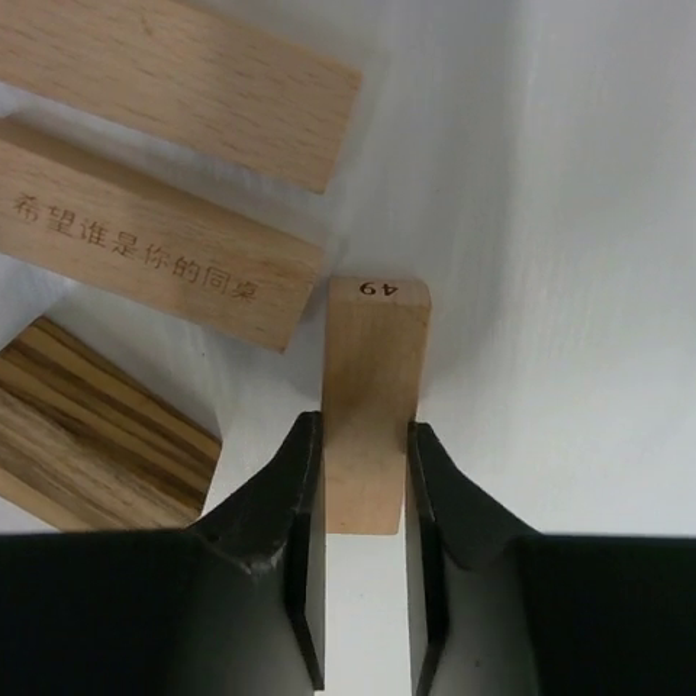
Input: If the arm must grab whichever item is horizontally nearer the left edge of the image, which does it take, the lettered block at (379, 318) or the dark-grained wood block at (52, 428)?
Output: The dark-grained wood block
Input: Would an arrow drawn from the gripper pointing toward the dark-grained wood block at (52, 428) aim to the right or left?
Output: Left
